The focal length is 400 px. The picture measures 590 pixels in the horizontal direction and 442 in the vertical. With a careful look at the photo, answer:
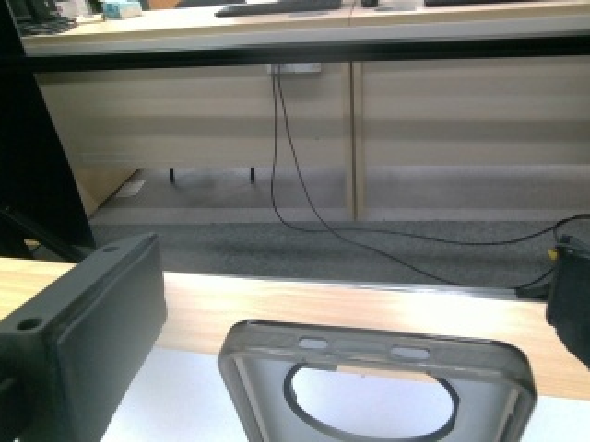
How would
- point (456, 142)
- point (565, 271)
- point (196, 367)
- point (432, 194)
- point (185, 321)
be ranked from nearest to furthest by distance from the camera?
point (565, 271) → point (196, 367) → point (185, 321) → point (456, 142) → point (432, 194)

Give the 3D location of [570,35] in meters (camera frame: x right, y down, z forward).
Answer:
(0.536, -0.361, 0.742)

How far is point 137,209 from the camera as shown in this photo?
6.201ft

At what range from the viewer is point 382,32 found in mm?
933

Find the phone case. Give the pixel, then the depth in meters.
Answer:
(377, 387), 0.266 meters

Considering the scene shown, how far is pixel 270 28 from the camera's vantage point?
44.26 inches

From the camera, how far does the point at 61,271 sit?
444 millimetres

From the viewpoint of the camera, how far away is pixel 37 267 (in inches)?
17.90

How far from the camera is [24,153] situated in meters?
1.20

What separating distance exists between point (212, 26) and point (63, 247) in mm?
846

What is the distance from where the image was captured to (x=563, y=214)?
1493mm

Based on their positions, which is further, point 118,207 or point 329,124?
point 118,207

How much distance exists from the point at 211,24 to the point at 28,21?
808 mm

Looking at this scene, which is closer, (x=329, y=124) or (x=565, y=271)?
(x=565, y=271)

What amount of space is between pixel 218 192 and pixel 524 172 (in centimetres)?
141.1

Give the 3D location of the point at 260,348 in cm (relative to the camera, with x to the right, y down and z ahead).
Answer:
(-0.9, 3.3, 10.3)

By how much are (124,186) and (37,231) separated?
0.78 meters

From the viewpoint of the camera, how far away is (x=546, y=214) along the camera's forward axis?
1.50 meters
